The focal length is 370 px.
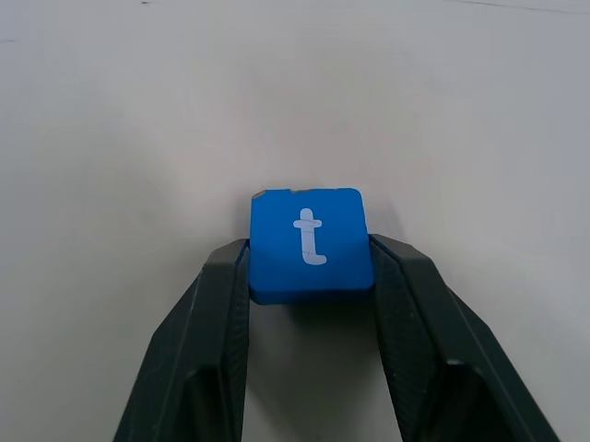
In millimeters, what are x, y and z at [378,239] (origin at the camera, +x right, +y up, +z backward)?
(23, -5, -92)

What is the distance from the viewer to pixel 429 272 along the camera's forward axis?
7.2 cm

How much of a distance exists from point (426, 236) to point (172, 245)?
7.6 cm

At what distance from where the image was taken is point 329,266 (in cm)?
9.0

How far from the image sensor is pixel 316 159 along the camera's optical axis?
0.12m

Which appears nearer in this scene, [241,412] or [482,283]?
[241,412]

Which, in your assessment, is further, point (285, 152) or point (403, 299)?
point (285, 152)

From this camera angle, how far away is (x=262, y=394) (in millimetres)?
86

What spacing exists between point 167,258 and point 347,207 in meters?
0.05

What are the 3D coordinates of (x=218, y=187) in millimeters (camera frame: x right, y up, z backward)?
(-22, 11, -115)

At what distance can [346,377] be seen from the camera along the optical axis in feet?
0.29

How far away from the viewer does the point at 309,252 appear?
92 millimetres

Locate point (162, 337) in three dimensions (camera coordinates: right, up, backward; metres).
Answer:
(-0.022, -0.020, -0.063)

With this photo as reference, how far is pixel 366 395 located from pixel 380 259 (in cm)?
3.3

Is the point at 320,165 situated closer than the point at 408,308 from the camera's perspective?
No

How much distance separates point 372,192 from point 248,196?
0.130ft

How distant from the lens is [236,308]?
71mm

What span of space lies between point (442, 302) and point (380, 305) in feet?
0.07

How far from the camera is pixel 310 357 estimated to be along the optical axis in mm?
93

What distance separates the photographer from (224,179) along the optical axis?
117 mm
